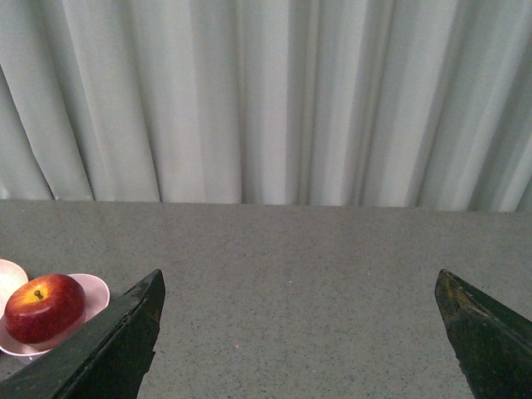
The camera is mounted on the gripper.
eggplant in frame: No
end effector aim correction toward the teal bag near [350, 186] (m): Not found
end effector tip to the apple distance (m): 0.374
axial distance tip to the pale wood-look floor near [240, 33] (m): Can't see any pale wood-look floor
the bowl near [94, 293] up/down from approach axis (gripper frame) (m): down by 0.253
